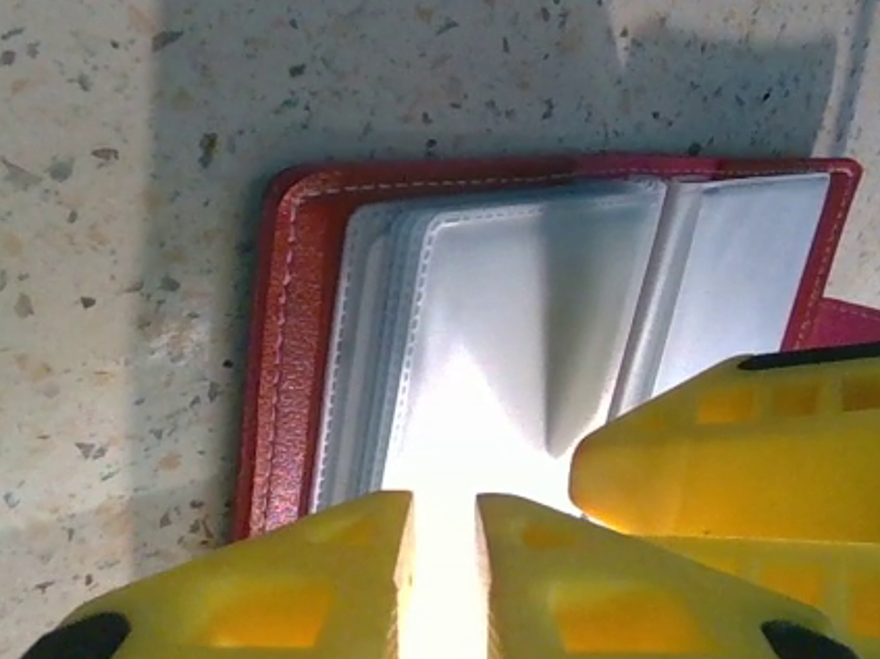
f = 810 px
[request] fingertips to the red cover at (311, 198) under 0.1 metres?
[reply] yes
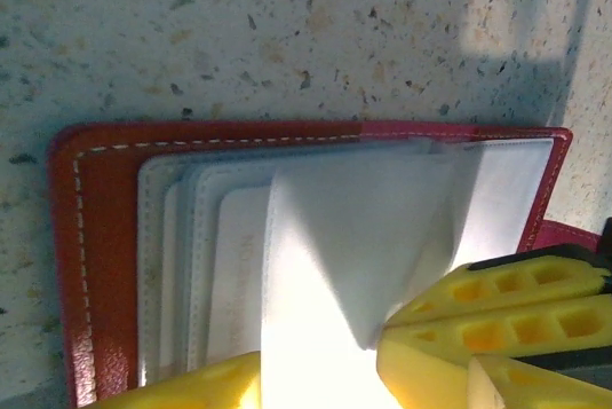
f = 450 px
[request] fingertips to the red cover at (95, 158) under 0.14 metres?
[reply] yes
